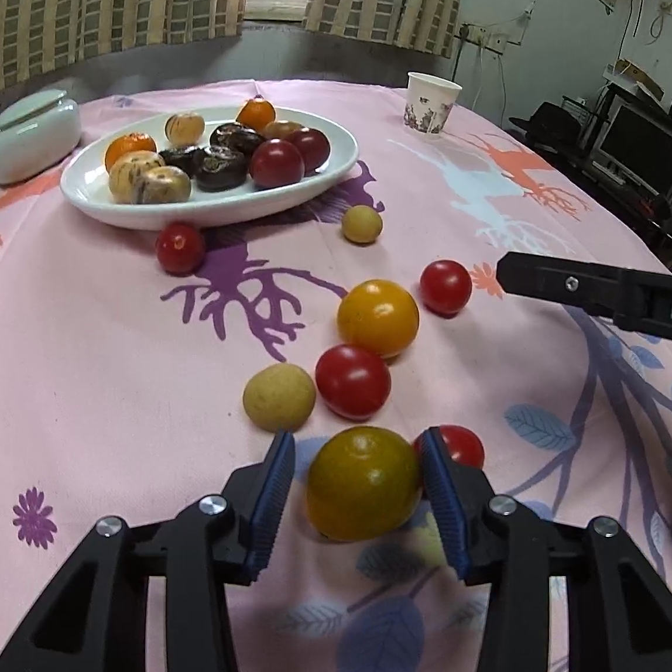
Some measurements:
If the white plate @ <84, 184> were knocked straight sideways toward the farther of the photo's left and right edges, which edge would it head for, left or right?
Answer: right
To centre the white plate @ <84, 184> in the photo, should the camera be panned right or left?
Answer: left
